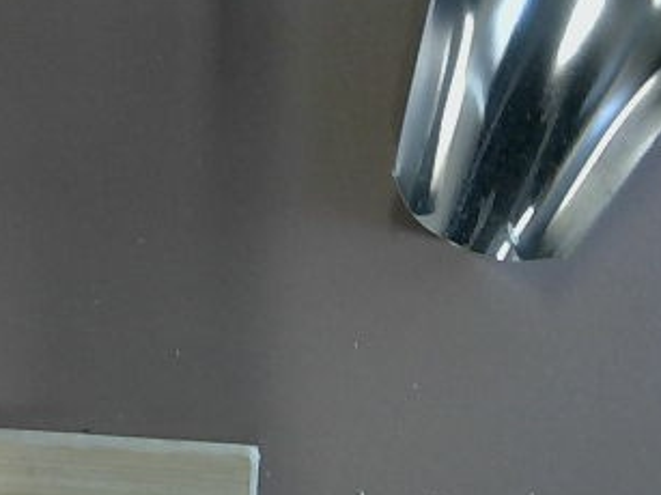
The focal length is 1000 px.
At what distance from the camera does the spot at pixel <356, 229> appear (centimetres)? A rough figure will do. Roughly 38 cm.
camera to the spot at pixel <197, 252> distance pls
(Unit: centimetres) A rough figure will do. Approximately 38 cm.
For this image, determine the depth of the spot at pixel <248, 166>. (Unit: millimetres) I'd estimate 375 mm.
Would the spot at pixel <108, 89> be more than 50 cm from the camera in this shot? no
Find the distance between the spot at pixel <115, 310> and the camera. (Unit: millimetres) Depth: 377 mm.
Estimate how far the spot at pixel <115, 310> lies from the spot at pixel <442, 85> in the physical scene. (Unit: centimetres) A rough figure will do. Straight line: 15 cm.
